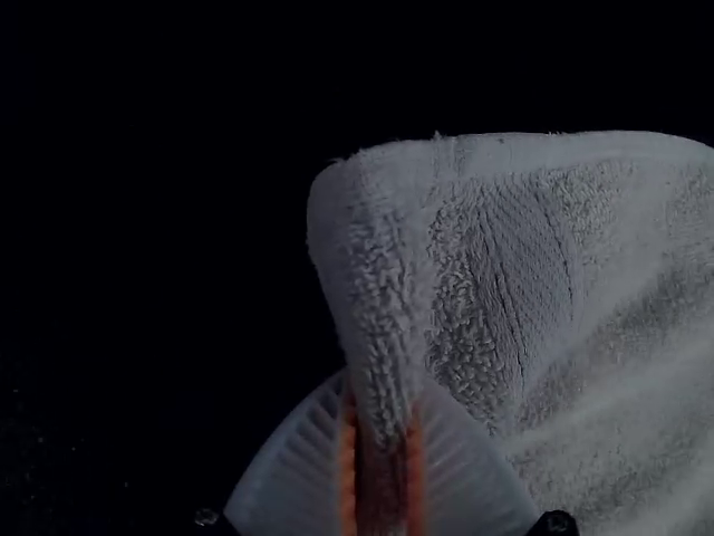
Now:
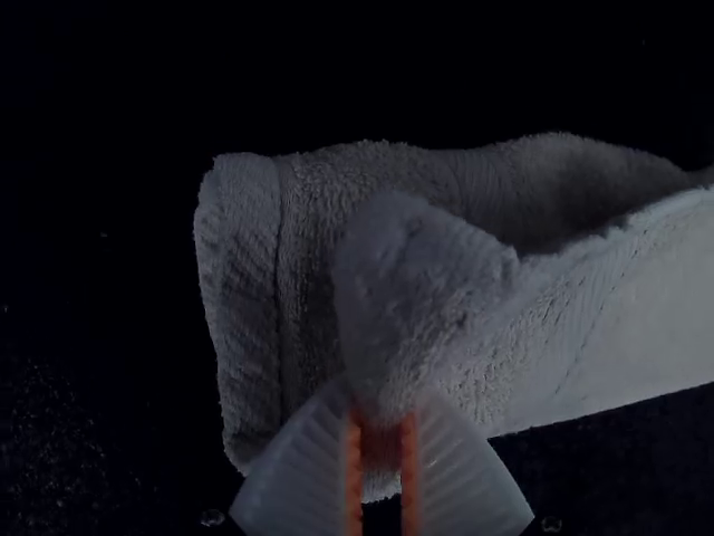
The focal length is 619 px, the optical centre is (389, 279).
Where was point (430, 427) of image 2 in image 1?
moved
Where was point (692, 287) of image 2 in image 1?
out of view
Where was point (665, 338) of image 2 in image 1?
out of view
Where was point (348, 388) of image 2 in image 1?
moved
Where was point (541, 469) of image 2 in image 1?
out of view
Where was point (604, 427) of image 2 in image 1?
out of view
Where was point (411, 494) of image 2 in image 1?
on the gripper
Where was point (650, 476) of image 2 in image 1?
out of view
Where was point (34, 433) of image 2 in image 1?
out of view
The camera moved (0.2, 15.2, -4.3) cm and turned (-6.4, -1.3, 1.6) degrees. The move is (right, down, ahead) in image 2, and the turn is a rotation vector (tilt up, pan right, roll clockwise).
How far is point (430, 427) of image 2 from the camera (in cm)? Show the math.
Same point in image 1: it moved, so can't triangulate
Depth ≈ 12.2 cm
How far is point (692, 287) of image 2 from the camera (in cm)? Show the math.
Same point in image 1: out of view, so can't triangulate
Depth ≈ 17.8 cm
